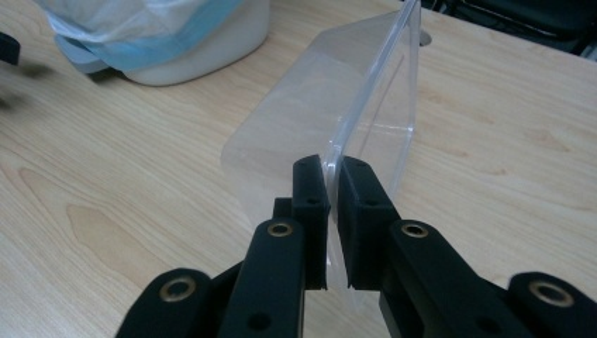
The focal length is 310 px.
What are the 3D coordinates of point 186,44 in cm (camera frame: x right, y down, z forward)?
(-9.8, -11.0, 26.9)

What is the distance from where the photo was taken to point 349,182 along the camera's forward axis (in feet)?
0.291

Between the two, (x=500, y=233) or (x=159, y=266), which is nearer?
(x=159, y=266)

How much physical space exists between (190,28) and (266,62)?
99mm

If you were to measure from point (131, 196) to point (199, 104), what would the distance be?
0.355 ft

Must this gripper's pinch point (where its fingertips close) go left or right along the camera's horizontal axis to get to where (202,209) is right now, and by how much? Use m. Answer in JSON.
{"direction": "left", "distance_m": 0.079}

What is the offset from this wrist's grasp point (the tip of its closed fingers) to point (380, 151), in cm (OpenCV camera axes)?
(5.8, -2.0, 13.3)

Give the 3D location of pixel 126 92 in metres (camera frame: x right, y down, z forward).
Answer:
(-0.168, -0.075, 0.298)

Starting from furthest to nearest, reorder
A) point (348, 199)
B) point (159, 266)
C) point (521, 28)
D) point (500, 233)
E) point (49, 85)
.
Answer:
1. point (521, 28)
2. point (49, 85)
3. point (500, 233)
4. point (159, 266)
5. point (348, 199)

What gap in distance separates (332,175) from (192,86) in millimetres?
256

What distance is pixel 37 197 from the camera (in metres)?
0.223

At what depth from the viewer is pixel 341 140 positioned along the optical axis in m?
0.106

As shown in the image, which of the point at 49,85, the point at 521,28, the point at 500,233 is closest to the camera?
the point at 500,233

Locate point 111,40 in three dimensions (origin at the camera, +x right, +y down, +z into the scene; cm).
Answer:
(-15.6, -10.8, 25.5)

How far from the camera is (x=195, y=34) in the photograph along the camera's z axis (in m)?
0.266

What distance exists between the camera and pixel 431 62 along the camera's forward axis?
14.09 inches

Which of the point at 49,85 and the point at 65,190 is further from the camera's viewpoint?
the point at 49,85

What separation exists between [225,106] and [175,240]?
13.8cm

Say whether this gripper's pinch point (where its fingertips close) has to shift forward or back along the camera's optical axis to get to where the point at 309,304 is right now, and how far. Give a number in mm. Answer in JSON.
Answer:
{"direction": "forward", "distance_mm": 76}

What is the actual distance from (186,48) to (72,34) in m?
0.098

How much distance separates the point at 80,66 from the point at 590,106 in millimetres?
510

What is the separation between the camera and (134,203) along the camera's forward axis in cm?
22.5

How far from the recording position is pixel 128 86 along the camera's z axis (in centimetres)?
30.3

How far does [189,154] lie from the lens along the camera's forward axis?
255 millimetres

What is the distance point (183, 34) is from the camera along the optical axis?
10.18 inches

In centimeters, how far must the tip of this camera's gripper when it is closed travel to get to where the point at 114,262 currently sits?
16.3

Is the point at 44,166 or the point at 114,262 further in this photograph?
the point at 44,166
